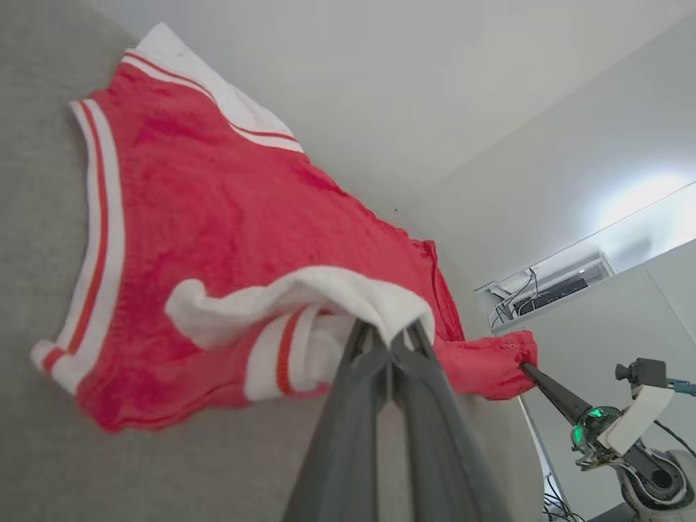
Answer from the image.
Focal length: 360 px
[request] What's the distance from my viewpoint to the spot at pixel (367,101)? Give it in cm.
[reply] 56.6
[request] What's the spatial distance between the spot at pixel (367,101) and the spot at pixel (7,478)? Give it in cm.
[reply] 56.8
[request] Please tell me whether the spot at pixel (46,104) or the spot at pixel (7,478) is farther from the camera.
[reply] spot at pixel (46,104)
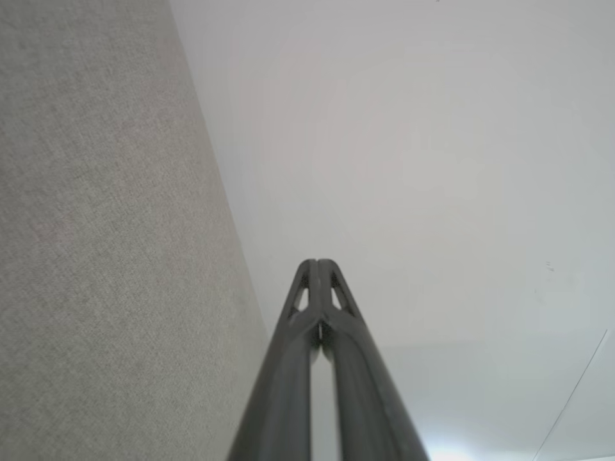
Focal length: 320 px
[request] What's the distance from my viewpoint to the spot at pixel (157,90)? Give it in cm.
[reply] 27.5
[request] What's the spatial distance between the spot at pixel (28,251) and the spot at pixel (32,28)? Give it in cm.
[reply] 11.6
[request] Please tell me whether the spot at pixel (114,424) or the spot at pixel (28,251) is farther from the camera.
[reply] spot at pixel (114,424)
